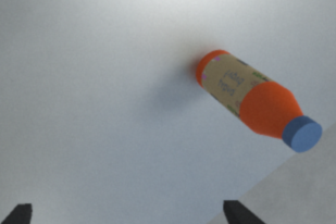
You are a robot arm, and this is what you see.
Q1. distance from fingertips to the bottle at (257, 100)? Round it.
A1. 9 inches.

